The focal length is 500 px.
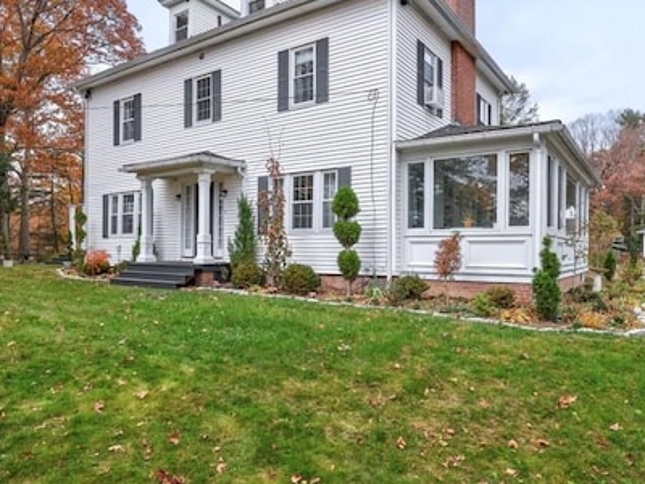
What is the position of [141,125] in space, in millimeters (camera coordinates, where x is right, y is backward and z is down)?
(-5620, -15934, -3619)

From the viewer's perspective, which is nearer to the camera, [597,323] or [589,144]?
[597,323]

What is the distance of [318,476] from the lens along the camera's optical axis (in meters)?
3.47

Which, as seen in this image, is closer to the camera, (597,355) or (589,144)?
(597,355)

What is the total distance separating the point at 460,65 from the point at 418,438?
38.0 feet

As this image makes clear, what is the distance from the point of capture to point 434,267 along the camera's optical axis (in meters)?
10.4

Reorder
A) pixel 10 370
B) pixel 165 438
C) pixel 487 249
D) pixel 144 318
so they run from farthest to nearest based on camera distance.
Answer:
1. pixel 487 249
2. pixel 144 318
3. pixel 10 370
4. pixel 165 438

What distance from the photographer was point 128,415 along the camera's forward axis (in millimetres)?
4362

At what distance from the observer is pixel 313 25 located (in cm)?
1204

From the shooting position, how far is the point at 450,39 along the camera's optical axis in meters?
13.0

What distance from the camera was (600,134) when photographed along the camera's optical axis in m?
40.8

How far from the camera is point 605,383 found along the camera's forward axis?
504 centimetres

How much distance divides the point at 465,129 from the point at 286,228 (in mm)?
4778

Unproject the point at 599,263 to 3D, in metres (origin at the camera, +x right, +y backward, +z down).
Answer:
(8.06, -14.23, 0.64)

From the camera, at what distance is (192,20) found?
55.1 feet

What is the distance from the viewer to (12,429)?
4205mm

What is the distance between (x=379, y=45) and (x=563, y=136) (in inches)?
167

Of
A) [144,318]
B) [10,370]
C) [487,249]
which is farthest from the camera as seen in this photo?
[487,249]

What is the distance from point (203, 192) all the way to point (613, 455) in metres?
10.7

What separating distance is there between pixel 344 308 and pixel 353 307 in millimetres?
275

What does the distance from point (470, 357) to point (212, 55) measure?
11.5 metres

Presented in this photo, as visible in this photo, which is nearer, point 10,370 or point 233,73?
point 10,370

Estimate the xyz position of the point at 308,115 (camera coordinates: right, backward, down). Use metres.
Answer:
(-0.31, -12.09, -3.01)
